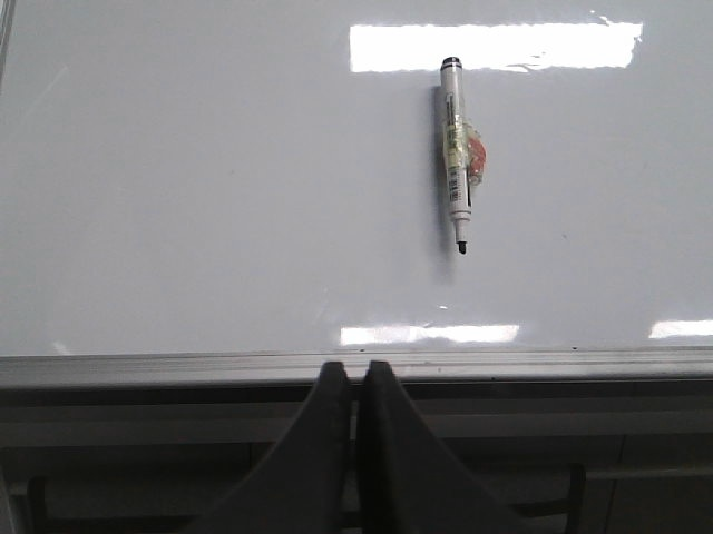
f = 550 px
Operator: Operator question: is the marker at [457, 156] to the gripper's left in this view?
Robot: no
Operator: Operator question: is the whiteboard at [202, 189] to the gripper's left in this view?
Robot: yes
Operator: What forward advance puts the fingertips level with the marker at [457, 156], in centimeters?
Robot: 25.5 centimeters.
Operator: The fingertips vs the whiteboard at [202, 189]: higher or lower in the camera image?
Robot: In the camera image, the fingertips appear lower than the whiteboard at [202, 189].
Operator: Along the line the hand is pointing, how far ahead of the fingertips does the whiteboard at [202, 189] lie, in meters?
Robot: About 0.255 meters, forward only.
